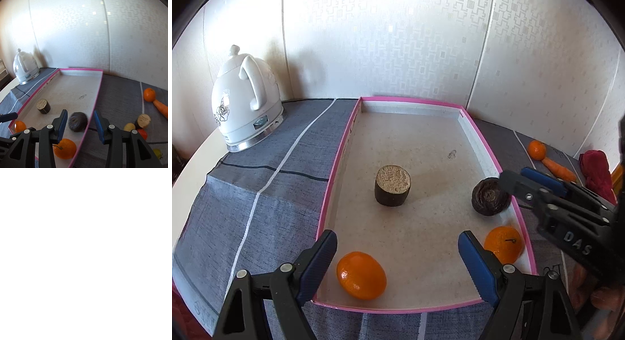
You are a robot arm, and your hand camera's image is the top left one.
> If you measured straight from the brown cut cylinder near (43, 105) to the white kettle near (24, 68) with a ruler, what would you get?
The white kettle near (24, 68) lies at a distance from the brown cut cylinder near (43, 105) of about 9.2 inches.
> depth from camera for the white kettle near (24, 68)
Relative to the camera, the white kettle near (24, 68) sits at a depth of 10.9 inches.
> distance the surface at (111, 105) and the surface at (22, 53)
The distance from the surface at (111, 105) to the surface at (22, 53) is 18.7 inches.
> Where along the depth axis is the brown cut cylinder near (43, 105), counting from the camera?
The camera sees the brown cut cylinder near (43, 105) at a depth of 6.8 inches.
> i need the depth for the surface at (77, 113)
The depth of the surface at (77, 113) is 6.0 inches.
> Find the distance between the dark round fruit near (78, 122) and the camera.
The dark round fruit near (78, 122) is at a depth of 5.3 inches.
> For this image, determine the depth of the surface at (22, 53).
Seen from the camera, the surface at (22, 53) lies at a depth of 12.2 inches.
